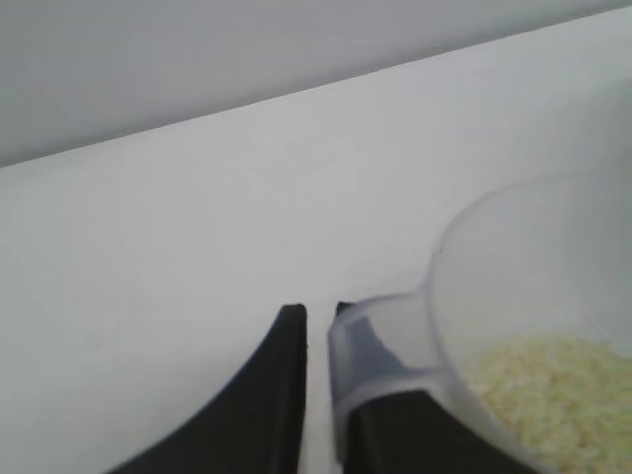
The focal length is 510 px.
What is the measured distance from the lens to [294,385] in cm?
8.5

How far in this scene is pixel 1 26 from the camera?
275 mm

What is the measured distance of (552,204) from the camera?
23.4 cm

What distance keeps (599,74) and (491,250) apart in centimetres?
16.8

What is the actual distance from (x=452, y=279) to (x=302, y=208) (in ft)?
0.265

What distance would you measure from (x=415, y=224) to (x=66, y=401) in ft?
0.515

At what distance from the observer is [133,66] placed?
0.308 meters

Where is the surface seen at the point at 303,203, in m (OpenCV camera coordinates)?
(-0.009, -0.010, 0.253)

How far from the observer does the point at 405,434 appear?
70mm

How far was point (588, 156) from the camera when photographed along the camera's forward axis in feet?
0.837

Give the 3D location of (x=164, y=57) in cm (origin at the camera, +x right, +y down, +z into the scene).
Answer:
(-9.5, -10.1, 31.0)

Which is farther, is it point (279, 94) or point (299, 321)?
point (279, 94)

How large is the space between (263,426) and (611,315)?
6.53 inches

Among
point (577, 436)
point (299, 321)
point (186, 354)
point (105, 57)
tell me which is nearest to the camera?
point (299, 321)

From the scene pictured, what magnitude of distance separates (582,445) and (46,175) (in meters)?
0.293

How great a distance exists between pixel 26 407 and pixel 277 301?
0.322 feet

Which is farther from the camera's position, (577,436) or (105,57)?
(105,57)

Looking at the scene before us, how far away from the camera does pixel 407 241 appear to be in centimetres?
22.7

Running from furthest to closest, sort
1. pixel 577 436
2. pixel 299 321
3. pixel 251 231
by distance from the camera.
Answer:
pixel 251 231
pixel 577 436
pixel 299 321

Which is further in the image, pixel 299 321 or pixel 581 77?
pixel 581 77

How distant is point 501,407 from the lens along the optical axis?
0.556ft

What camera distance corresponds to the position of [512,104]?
29.8 centimetres

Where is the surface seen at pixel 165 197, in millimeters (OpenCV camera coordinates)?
(-83, -14, 270)
